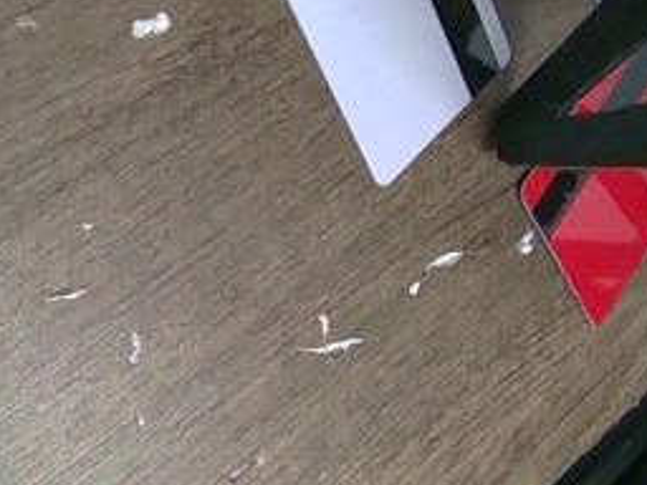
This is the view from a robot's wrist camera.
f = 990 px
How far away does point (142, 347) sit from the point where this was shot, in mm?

Estimated at 186 mm.

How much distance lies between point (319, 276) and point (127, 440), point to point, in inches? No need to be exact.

Around 2 in, point to point.

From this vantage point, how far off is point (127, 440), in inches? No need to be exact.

7 in or so.

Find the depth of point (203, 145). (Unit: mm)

Its depth is about 193 mm.

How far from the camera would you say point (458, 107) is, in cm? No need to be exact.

24 cm.

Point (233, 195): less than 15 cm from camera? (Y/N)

N.

